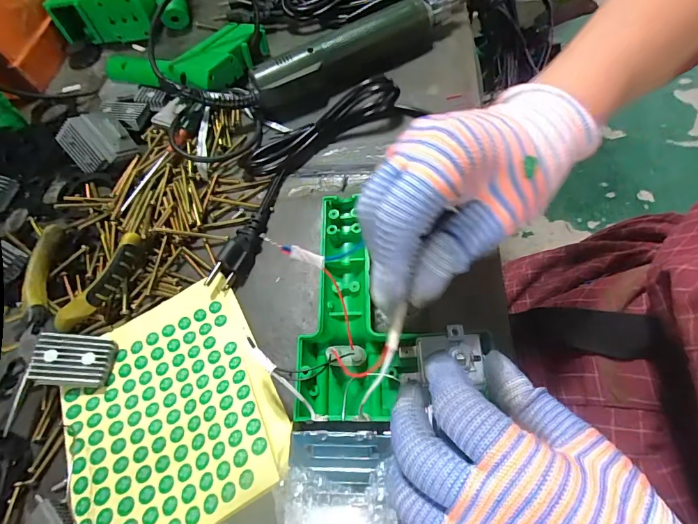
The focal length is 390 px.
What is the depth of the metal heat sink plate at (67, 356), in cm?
26.6
